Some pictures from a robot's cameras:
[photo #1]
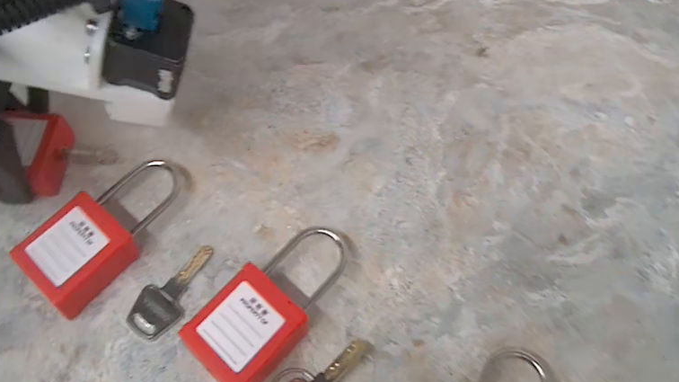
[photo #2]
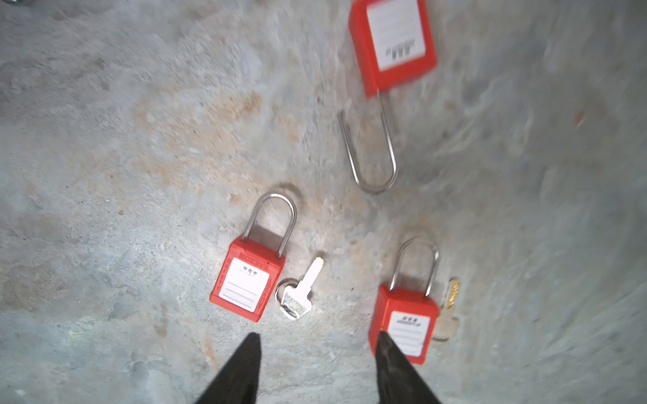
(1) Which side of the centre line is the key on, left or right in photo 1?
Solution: left
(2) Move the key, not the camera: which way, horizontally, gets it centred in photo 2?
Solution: left
